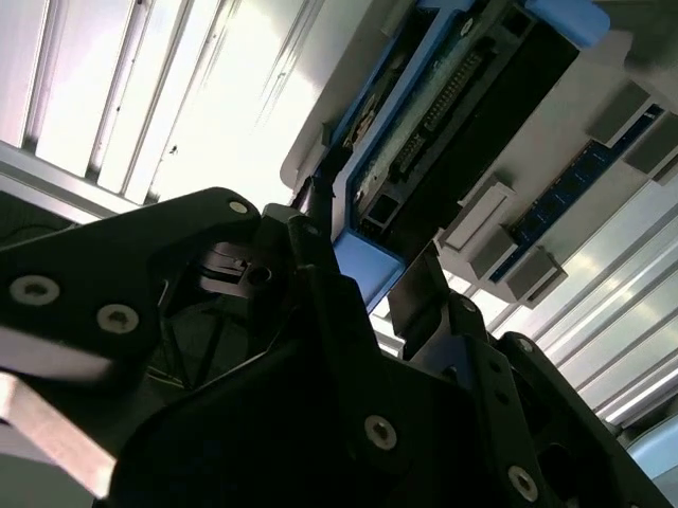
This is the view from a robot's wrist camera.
How far does the camera sit from point (244, 160)? Round it.
=> ~0.27 m
How far does the camera sit from the blue side rail at (364, 264)? Round it.
=> ~0.12 m
How far does the camera sit from point (135, 36)? Round it.
=> ~0.23 m
How far does the camera sit from point (269, 51)? Round it.
=> ~0.24 m
How far does the camera sit from point (634, 279)? Round it.
=> ~0.32 m
How far does the camera sit from point (230, 224)? Round it.
=> ~0.10 m
From this vantage point, how far off is point (569, 21)? Round it.
=> ~0.09 m
The blue side rail at (364, 264) is how far from point (230, 224)? Round it.
=> ~0.04 m
